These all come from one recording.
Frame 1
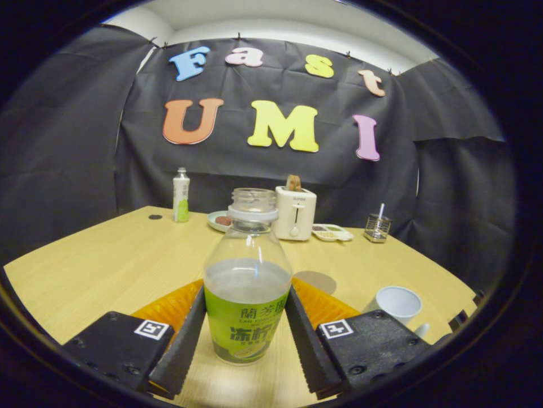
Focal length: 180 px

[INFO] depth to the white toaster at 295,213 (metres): 0.524
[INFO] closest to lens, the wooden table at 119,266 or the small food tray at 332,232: wooden table
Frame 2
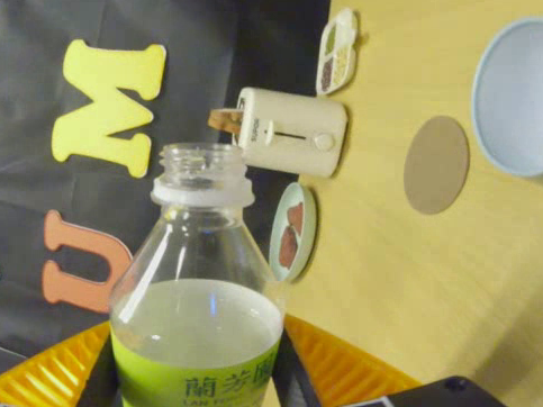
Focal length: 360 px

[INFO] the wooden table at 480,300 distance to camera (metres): 0.248
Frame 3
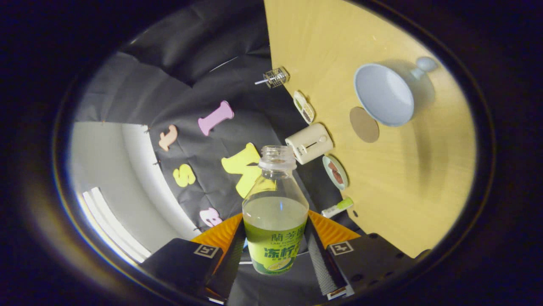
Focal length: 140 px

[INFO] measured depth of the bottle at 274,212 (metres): 0.094
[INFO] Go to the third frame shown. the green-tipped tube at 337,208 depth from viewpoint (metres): 0.550
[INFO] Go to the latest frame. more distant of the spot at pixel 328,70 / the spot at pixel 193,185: spot at pixel 193,185
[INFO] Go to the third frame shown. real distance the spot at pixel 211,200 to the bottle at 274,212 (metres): 1.044
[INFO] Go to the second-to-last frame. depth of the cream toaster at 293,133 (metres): 0.507
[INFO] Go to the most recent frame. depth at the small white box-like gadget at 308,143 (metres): 0.472
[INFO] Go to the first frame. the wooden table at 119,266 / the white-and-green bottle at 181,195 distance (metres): 0.362
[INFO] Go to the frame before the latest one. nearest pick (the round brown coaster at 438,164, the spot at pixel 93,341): spot at pixel 93,341
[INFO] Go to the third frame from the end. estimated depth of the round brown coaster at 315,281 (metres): 0.323
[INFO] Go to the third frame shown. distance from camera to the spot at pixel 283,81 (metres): 0.512
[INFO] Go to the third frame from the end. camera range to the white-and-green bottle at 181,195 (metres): 0.555
